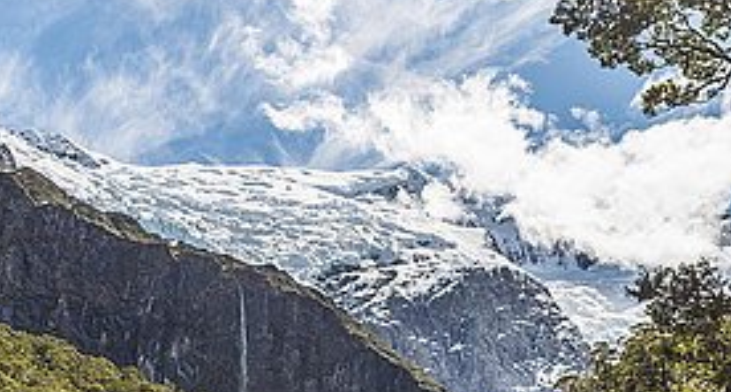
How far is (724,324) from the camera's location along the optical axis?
11579 mm

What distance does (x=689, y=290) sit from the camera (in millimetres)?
12022

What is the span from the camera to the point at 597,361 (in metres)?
57.9

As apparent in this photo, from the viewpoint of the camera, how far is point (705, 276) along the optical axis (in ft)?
40.3

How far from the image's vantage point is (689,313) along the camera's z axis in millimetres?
11741
